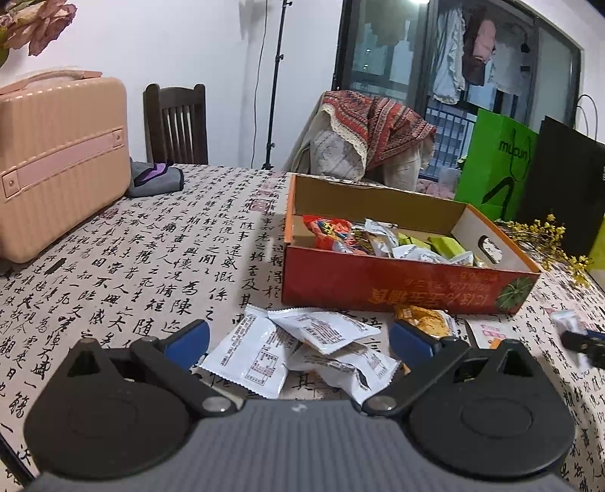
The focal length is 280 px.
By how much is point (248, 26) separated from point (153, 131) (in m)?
1.216

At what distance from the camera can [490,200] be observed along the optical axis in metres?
0.557

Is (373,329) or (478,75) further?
(478,75)

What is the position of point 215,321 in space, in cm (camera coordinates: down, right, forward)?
(6.6, -8.0, 25.4)

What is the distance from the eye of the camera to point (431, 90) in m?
2.092

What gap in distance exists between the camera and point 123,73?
539 mm

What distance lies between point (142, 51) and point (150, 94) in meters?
0.148

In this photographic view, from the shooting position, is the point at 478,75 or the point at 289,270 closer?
the point at 289,270

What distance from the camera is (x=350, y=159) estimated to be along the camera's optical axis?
42.63 inches

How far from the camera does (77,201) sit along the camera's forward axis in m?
0.336

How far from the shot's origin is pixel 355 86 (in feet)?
5.893

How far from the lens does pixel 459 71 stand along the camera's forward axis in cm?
189.9

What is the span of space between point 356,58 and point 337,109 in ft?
3.226

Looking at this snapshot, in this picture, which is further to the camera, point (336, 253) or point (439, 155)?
point (439, 155)

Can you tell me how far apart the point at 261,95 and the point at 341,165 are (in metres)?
0.873

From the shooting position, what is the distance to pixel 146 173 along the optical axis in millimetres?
524

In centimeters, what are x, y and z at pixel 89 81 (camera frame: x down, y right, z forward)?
(-26.5, -32.7, 28.4)

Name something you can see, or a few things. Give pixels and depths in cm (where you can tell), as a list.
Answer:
- pink case [57, 159]
- green bag [495, 167]: 51.0 cm
- black bag [567, 182]
